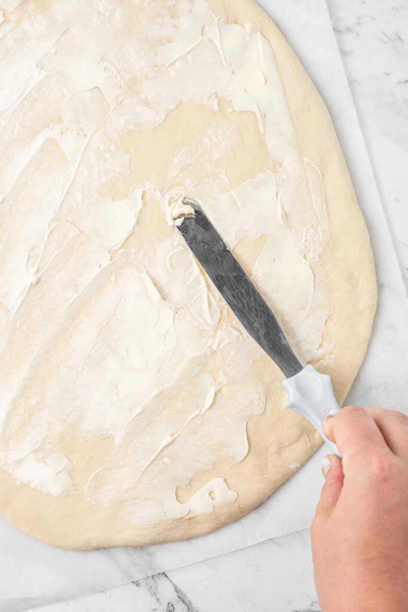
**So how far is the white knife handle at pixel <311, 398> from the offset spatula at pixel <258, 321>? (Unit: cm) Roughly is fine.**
Looks like 5 cm.

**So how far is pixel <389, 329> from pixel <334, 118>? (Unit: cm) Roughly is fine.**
Looks like 14 cm.

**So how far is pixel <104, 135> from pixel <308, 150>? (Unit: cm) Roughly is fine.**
Looks like 12 cm.

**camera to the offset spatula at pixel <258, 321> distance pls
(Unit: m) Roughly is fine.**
Around 0.39 m.

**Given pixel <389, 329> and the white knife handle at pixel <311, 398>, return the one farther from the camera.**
Pixel <389, 329> is farther.

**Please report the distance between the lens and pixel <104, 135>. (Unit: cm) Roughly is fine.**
Estimated at 40 cm.

